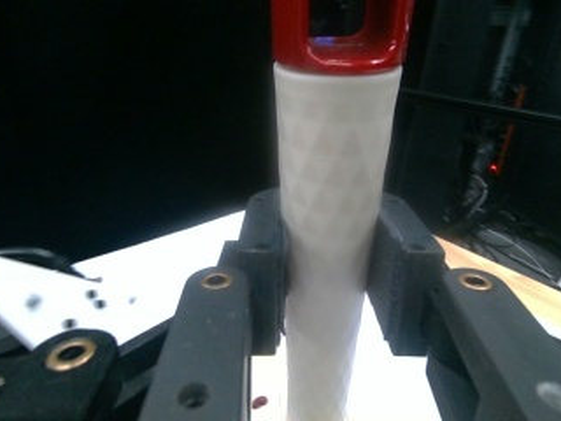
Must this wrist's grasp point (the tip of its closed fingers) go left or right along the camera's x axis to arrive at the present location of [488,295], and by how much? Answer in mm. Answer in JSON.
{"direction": "right", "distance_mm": 24}

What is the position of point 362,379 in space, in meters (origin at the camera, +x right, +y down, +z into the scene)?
(0.067, 0.139, 0.310)

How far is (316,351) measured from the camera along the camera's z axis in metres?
0.099

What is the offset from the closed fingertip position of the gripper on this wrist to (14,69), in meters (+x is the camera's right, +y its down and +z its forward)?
(-0.552, -0.294, 0.675)

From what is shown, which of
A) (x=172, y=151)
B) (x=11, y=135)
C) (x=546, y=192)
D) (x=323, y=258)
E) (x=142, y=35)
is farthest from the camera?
(x=546, y=192)

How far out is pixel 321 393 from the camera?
0.366 ft

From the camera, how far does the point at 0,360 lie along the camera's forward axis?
0.171m

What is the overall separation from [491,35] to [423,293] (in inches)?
75.12

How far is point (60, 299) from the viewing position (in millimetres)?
173

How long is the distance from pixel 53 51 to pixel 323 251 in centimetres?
94.9

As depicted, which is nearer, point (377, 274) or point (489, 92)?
point (377, 274)

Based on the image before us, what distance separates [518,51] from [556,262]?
0.921m

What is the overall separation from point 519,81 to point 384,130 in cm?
196.5

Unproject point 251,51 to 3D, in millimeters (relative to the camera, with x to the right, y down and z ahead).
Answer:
(-85, -470, 1131)

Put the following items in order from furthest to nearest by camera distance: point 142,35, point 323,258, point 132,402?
point 142,35 > point 323,258 > point 132,402

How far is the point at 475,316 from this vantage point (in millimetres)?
60

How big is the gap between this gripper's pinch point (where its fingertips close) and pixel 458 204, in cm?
180.4

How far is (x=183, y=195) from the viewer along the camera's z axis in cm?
112.8

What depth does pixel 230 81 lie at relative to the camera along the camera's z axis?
1.118 meters

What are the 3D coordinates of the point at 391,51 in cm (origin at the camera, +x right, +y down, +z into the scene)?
(2.0, -2.9, 6.8)

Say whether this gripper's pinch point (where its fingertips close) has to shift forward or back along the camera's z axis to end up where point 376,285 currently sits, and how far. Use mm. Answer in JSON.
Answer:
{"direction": "back", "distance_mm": 23}

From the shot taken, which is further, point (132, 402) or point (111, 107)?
point (111, 107)

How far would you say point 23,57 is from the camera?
79.0 cm

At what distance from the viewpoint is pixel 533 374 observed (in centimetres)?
4.9

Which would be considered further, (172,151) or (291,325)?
(172,151)

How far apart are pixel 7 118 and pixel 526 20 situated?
6.189 feet
